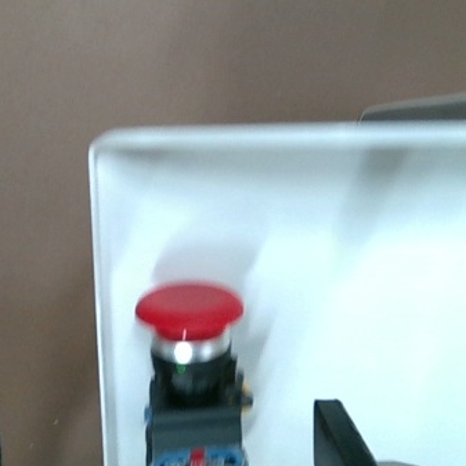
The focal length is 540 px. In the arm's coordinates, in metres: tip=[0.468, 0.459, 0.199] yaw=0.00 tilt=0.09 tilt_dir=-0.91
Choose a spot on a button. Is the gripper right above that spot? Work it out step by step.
Button: pixel (188, 396)
Spot straight below the gripper: (156, 370)
Gap right in the picture ~ 0.012 m
Gap up in the picture ~ -0.009 m
Picture right, in the arm's axes = (cos(yaw), sin(yaw)) = (cos(0.00), sin(0.00)) = (1.000, 0.000)
Picture up, in the arm's axes = (-sin(yaw), cos(yaw)) = (0.000, 1.000)
Move = gap right * picture right + gap up * picture up = 0.012 * (1.000, 0.000) + (-0.009) * (0.000, 1.000) = (0.012, -0.009) m
New position = tip + move = (0.468, 0.459) + (0.012, -0.009) = (0.480, 0.450) m
Length of the move = sqrt(0.012**2 + (-0.009)**2) = 0.015 m
Lined up (within 0.02 m)? 0.015 < 0.02, so yes
